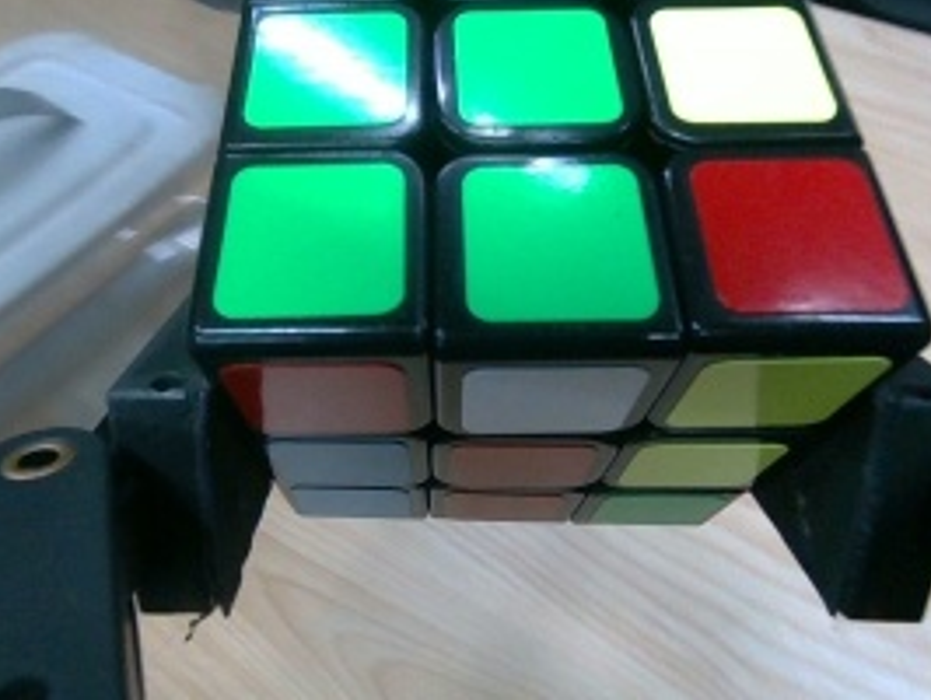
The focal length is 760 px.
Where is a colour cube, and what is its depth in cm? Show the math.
Position in the image: (558, 292)
Opposite edges: (211, 206), (883, 206)
Span in the image = 883 - 211 = 672 px
True span ≈ 6.0 cm
Distance from the camera = focal length × true span / span in the image = 760 × 6.0 / 672 = 6.8 cm
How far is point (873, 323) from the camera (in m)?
0.06
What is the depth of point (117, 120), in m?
0.41
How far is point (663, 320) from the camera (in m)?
0.06
